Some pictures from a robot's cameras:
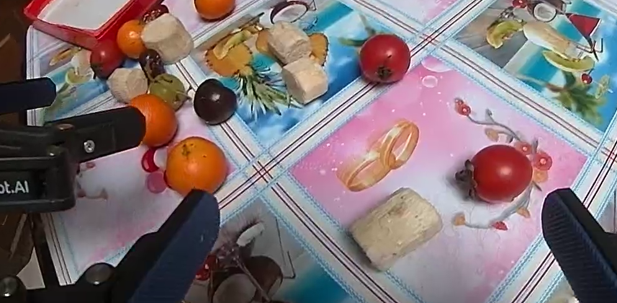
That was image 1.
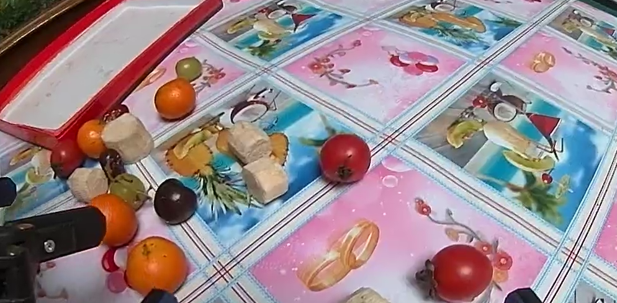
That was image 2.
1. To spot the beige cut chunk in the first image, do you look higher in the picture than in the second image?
Yes
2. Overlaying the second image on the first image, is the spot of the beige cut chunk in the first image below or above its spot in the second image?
Above
